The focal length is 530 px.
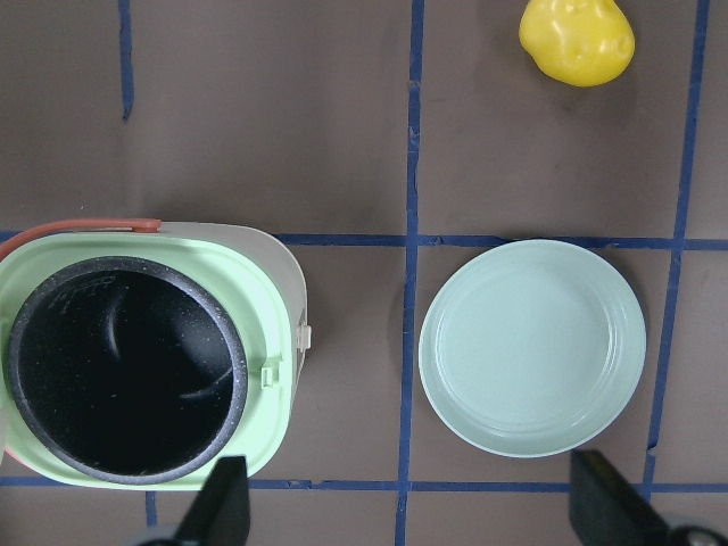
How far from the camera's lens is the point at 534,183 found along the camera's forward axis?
1.512 feet

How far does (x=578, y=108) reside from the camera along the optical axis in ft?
1.474

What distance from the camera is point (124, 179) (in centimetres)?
45.9

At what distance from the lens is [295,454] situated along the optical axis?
19.92 inches

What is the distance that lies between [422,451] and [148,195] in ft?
1.135

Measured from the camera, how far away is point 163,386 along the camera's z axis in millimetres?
391

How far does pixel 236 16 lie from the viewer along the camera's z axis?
43.7 centimetres

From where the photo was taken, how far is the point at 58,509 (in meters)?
0.515

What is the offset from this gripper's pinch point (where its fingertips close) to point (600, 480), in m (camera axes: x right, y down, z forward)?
(0.045, -0.008, -0.031)

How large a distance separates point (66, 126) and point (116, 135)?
44 millimetres

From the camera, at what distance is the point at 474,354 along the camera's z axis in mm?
478

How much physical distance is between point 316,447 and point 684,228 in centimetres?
39.3

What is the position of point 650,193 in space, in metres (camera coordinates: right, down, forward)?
(0.246, -0.067, 0.462)

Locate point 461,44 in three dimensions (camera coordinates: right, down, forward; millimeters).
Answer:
(76, -188, 440)

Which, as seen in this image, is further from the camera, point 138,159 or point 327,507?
point 327,507

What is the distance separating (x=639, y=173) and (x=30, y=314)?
1.538ft

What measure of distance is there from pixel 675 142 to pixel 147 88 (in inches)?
17.96

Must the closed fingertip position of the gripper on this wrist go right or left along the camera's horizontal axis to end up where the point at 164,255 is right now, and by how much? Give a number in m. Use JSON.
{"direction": "left", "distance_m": 0.126}

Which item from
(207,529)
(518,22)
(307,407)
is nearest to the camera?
(207,529)

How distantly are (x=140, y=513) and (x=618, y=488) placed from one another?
52.2 cm

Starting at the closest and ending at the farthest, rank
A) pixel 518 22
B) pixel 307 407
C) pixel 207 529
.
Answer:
1. pixel 207 529
2. pixel 518 22
3. pixel 307 407

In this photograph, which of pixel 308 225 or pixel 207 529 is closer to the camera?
pixel 207 529

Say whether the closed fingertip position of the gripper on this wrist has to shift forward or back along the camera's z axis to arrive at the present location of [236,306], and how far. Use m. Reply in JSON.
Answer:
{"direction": "forward", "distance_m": 0.134}

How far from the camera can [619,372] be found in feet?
1.573

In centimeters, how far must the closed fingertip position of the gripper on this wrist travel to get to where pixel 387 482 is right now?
38.2

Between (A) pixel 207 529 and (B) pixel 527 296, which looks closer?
(A) pixel 207 529

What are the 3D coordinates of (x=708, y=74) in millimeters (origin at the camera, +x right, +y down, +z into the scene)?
(287, -166, 444)
